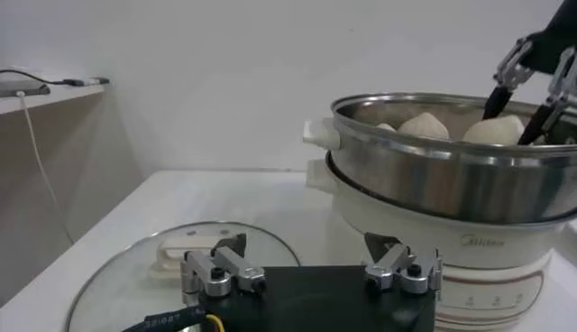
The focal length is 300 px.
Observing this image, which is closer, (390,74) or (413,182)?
(413,182)

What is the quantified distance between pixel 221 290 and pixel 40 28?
2.630ft

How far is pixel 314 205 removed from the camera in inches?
23.34

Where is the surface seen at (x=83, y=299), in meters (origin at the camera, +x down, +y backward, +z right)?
(0.163, -0.365, -0.259)

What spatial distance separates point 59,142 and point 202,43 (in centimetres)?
45.1

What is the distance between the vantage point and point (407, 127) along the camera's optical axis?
17.75 inches

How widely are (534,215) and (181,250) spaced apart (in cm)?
37.3

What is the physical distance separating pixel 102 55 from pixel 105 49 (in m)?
0.017

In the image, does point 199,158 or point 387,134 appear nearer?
point 387,134

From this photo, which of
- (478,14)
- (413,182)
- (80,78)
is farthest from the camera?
(80,78)

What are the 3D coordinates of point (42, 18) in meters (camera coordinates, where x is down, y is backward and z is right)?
(-0.324, -0.634, -0.536)

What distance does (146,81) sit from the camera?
2.219ft

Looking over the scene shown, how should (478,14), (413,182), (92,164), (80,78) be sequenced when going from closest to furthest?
1. (413,182)
2. (478,14)
3. (80,78)
4. (92,164)

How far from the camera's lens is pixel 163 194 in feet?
2.064

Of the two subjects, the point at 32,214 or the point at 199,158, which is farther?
the point at 32,214

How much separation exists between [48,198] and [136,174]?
0.877 ft

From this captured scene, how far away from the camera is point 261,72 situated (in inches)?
25.98

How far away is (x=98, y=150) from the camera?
0.742 metres

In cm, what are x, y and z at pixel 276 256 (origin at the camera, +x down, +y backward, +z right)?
(13.1, -44.3, -2.2)

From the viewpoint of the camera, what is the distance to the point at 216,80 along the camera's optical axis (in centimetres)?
67.0

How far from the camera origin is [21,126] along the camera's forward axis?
71.8 centimetres

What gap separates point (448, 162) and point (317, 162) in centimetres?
19.8

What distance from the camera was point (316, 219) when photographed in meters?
0.544
